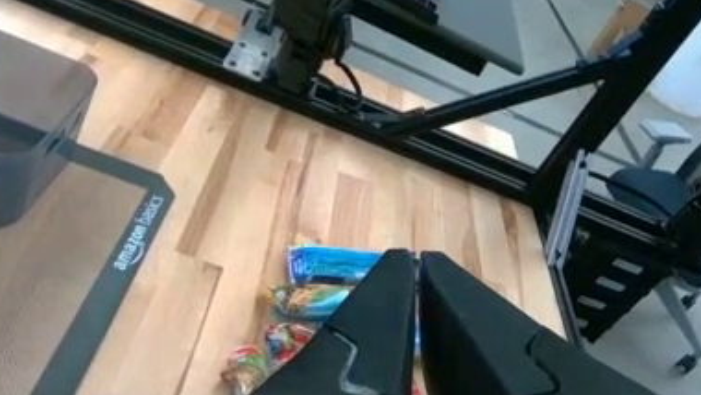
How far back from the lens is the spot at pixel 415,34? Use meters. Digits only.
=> 0.993
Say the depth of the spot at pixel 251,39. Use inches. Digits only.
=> 30.5
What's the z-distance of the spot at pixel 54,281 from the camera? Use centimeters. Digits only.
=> 44.1
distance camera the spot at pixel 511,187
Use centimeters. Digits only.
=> 79.3
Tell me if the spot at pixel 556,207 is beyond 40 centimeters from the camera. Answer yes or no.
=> Yes
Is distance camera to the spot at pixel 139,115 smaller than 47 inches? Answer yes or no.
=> Yes
